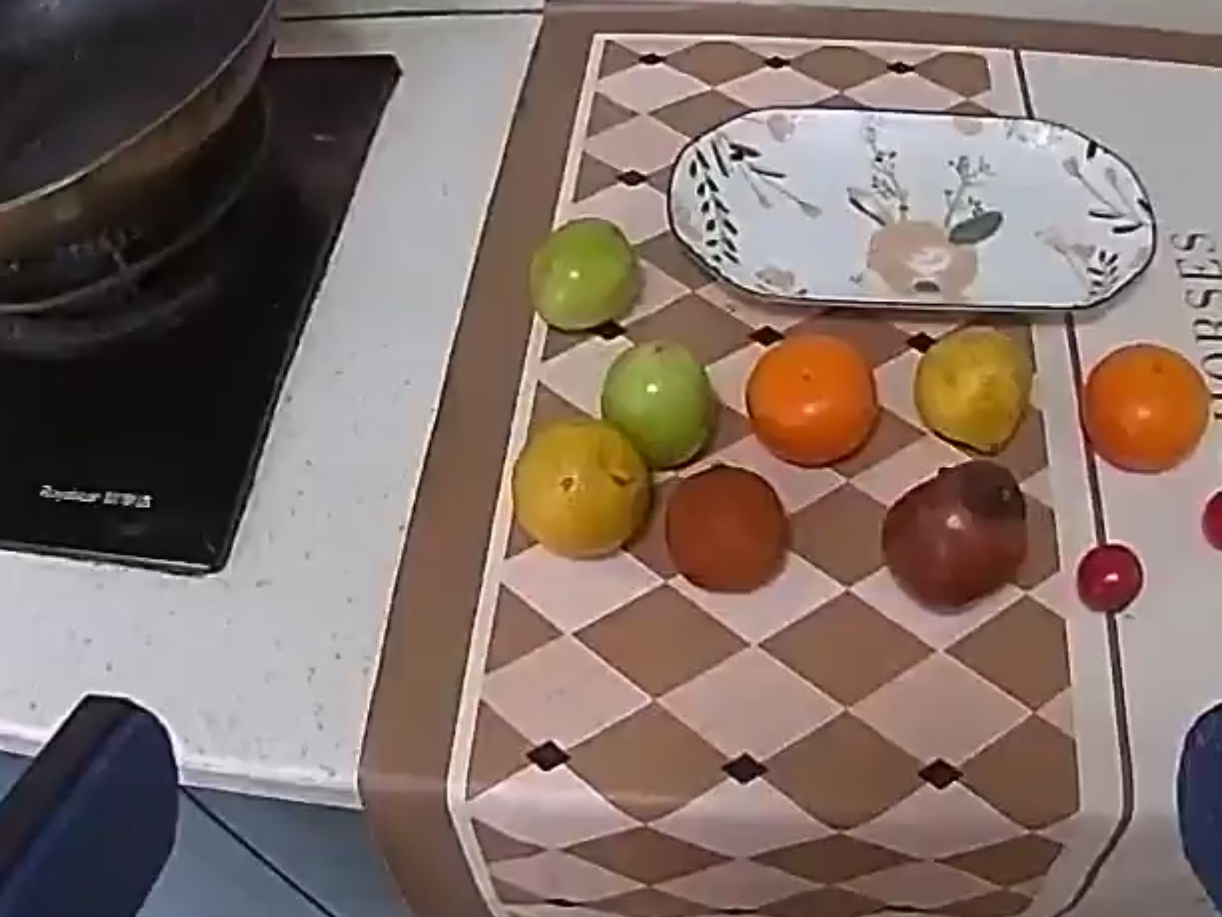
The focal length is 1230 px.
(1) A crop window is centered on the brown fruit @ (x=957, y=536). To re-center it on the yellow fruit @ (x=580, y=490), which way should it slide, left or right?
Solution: left
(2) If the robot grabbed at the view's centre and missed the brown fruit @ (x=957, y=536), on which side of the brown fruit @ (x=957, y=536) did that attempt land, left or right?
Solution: left
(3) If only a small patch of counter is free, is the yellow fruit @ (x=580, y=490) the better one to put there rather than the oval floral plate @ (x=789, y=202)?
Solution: yes
